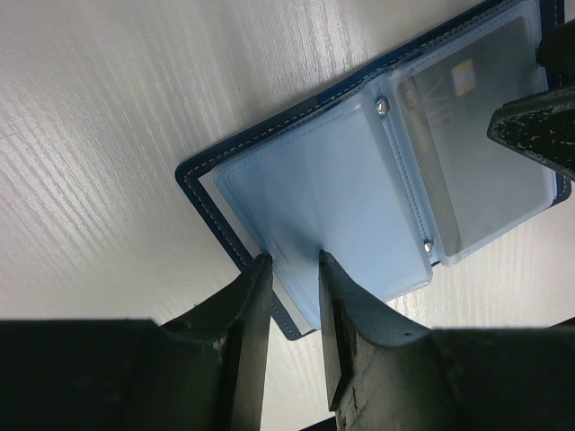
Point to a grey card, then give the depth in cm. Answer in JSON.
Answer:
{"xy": [476, 144], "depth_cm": 14.2}

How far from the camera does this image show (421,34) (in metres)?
0.12

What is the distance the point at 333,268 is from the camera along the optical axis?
0.394 feet

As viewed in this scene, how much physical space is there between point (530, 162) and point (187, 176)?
0.15 metres

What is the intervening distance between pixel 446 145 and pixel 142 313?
0.475 feet

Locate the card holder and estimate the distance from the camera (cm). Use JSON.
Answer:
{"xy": [305, 189], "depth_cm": 13.4}

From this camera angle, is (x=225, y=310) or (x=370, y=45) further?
(x=370, y=45)

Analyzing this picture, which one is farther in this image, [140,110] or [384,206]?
[384,206]

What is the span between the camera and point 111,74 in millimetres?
109

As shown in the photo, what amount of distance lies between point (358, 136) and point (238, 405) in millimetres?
96

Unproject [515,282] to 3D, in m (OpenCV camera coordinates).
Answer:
(0.129, 0.038, 0.200)

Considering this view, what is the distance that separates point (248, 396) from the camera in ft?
0.27

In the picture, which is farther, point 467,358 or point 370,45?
point 370,45

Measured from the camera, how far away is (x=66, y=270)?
134mm

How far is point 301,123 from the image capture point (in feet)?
0.41

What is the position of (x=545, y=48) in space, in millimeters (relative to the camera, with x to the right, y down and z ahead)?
(96, -63, 131)

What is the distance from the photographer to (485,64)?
0.423 feet

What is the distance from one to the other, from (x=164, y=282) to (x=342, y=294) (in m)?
0.08

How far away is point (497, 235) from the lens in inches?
6.66
